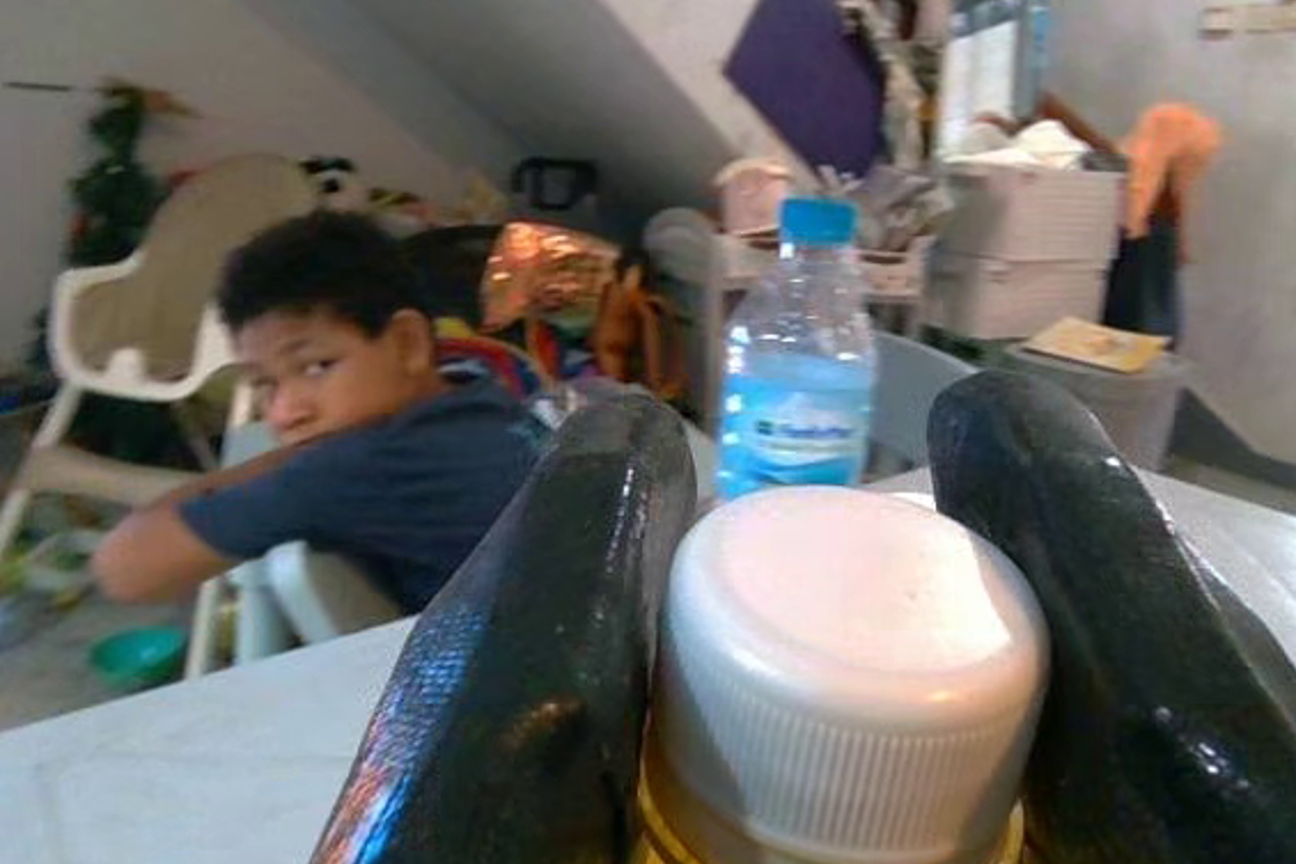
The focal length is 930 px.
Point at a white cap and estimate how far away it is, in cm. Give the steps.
Pixel: (847, 684)
Edge pixels: (655, 699), (1035, 725)
Size in pixels = √((1035 - 655)² + (725 - 699)²) = 381 px
Real size ≈ 2.6 cm
Distance = focal length · real size / size in pixels = 930 · 2.6 / 381 = 6.3 cm
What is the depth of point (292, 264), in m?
0.84
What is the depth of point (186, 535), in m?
0.80
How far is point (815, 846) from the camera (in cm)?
6.1
